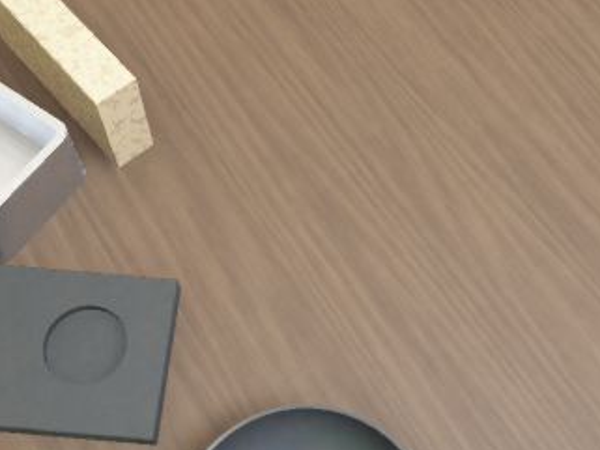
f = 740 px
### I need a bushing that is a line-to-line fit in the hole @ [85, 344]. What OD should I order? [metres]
0.037 meters

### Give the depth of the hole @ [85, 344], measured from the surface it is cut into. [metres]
0.005 meters

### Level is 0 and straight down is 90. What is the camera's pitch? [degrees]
63°

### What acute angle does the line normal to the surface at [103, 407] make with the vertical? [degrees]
0°

